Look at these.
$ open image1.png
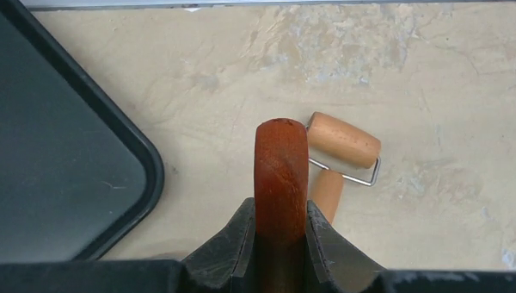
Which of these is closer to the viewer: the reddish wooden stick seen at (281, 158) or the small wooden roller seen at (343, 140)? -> The reddish wooden stick sits closer.
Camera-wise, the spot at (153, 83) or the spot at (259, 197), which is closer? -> The spot at (259, 197), by the look of it.
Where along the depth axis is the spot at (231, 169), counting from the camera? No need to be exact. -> Maybe 30 centimetres.
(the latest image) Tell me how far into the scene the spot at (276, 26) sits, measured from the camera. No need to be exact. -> 34 centimetres, roughly.
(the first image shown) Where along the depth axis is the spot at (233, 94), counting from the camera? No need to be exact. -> Roughly 32 centimetres.
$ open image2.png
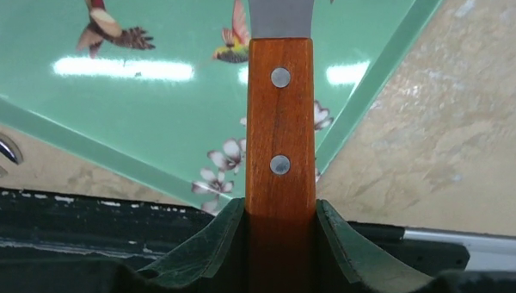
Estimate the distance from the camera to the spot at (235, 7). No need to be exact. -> 27 centimetres.
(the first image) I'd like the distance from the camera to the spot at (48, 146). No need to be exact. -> The depth is 29 centimetres.
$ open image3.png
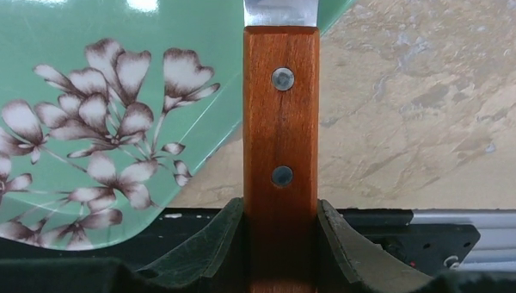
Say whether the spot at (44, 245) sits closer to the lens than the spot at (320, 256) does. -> No.
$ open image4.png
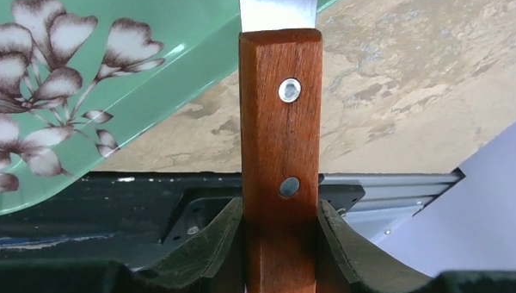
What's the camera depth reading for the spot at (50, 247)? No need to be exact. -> I'd say 26 centimetres.
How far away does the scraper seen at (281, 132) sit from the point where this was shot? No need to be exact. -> Close to 10 centimetres.
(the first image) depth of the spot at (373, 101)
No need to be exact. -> Roughly 33 centimetres.
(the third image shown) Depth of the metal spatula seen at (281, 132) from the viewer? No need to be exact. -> Looks like 11 centimetres.
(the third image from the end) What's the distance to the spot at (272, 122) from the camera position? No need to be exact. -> Estimated at 13 centimetres.
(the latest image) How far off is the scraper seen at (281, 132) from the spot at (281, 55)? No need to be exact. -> Around 2 centimetres.
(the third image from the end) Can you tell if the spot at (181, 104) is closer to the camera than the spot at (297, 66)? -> No.
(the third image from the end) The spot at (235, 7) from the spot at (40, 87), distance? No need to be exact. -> approx 18 centimetres
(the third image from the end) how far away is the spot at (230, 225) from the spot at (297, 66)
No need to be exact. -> Best guess: 6 centimetres.
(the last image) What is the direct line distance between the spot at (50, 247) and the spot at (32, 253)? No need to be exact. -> 1 centimetre or so.
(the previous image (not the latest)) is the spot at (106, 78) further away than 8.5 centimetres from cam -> Yes.
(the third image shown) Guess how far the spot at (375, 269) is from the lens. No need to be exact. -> That's 8 centimetres.
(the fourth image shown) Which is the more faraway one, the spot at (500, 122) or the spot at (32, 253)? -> Probably the spot at (500, 122).
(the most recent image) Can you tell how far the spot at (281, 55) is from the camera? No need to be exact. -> Around 9 centimetres.
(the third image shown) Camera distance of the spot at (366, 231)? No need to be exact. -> I'd estimate 27 centimetres.
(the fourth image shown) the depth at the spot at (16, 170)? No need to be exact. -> Roughly 20 centimetres.
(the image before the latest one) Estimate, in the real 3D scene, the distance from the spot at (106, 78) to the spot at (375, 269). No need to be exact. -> Somewhere around 14 centimetres.
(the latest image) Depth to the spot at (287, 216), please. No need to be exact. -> Depth: 11 centimetres.
